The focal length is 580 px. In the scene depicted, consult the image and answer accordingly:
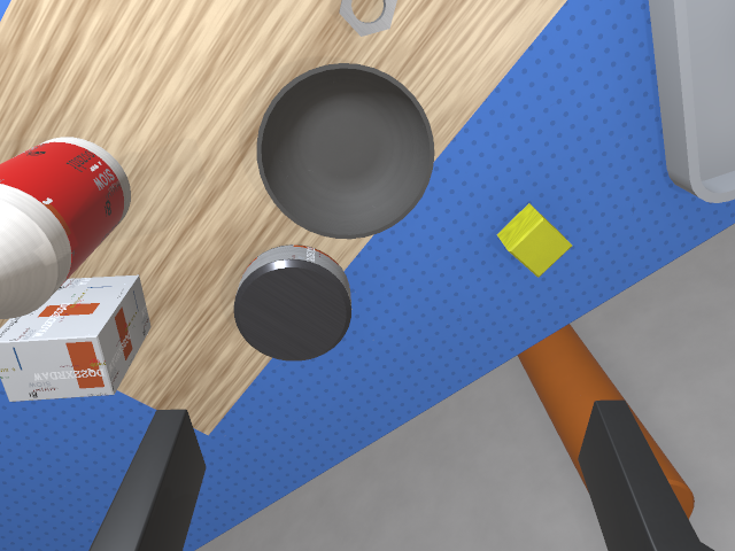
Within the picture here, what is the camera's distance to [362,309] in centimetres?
46.3

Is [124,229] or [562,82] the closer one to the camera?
[562,82]

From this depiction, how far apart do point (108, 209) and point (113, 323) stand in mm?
74

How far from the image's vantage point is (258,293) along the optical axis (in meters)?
0.409

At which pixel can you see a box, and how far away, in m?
[74, 341], 0.359 m

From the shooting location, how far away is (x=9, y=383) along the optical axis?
37.0cm

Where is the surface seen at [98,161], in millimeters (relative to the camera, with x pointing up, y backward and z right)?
(73, -377, -173)

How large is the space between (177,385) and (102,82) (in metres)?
0.239

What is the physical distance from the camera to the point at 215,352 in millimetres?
470

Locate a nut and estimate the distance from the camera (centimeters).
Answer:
[370,26], 35.4 centimeters

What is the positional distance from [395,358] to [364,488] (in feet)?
1.659

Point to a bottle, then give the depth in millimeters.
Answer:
(9, 235), 281 millimeters

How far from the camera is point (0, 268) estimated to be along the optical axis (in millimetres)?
277

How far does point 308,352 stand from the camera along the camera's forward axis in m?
0.434

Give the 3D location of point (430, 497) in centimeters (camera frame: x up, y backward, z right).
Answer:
(-31.6, -81.4, 9.0)

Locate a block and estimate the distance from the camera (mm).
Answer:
[533,240], 407 mm

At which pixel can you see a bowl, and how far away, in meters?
[345, 150], 0.400 meters

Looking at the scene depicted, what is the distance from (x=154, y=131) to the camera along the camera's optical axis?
39.2 cm

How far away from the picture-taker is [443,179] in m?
0.419

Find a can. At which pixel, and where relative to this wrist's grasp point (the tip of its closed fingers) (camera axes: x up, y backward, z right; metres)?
(293, 303), offset (0.015, -0.287, -0.058)

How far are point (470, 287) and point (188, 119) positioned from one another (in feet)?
0.794
